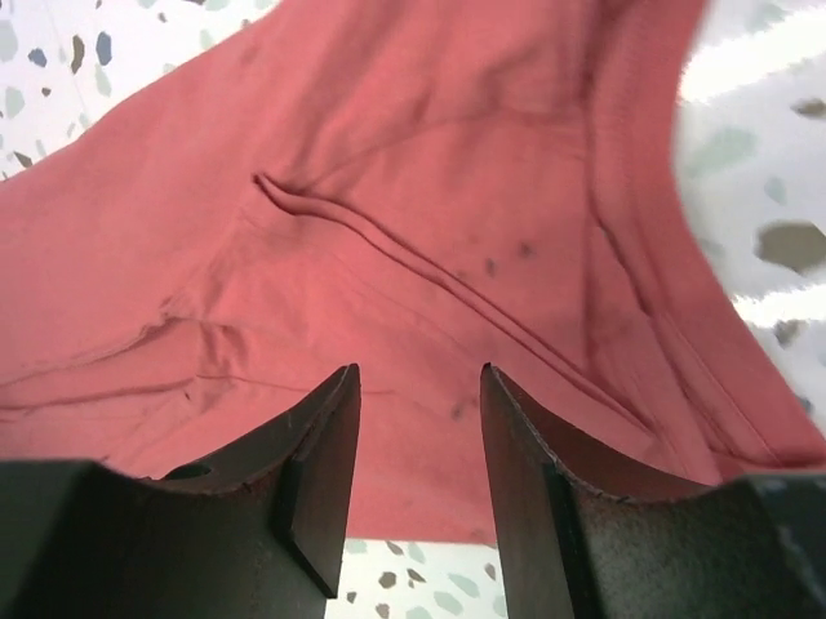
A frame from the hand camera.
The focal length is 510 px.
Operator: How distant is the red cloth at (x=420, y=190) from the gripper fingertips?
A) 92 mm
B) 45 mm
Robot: A
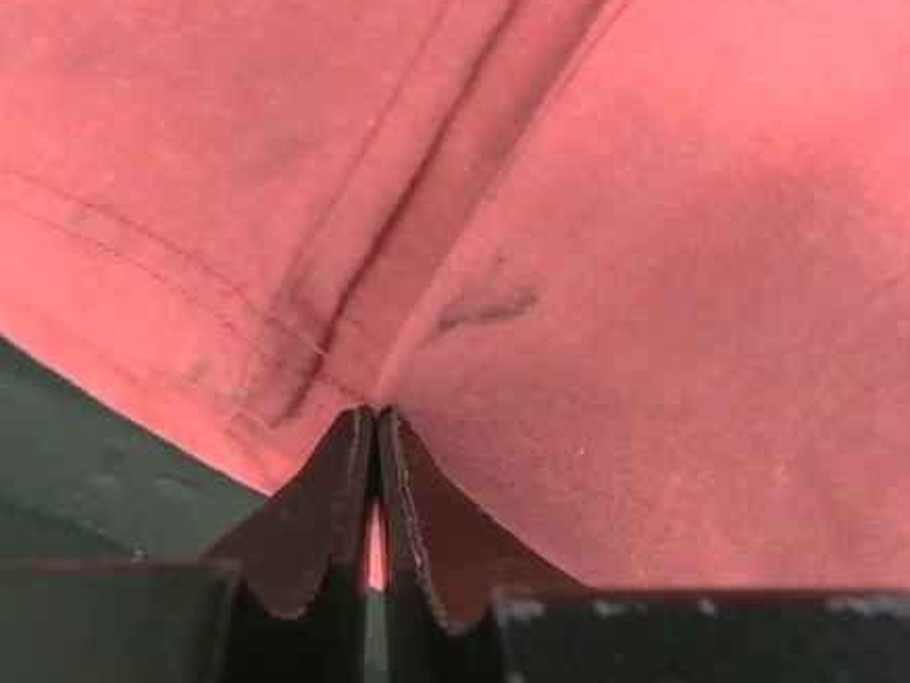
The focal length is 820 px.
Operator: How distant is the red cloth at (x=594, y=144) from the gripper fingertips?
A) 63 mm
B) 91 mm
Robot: A
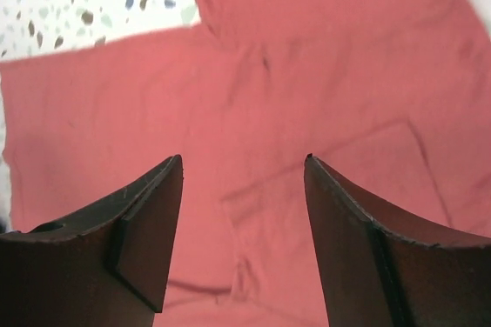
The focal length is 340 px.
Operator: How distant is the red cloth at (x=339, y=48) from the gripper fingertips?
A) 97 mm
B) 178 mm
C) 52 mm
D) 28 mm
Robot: B
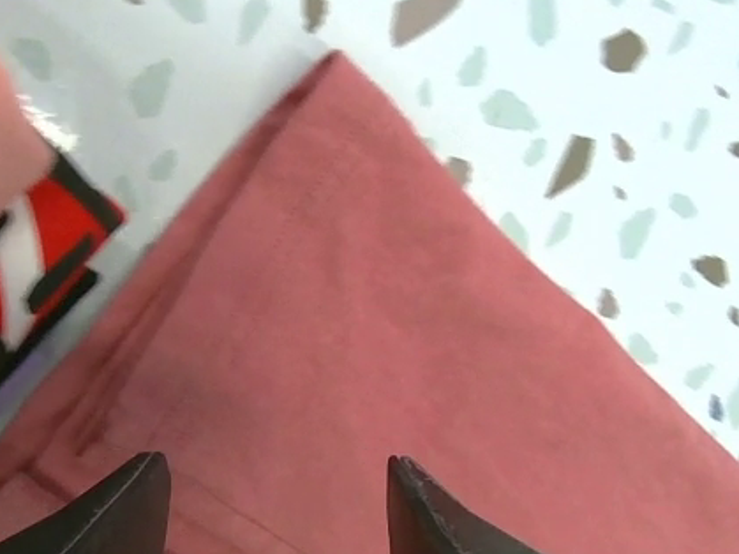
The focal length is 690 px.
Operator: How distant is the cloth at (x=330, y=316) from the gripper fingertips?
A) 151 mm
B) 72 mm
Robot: B
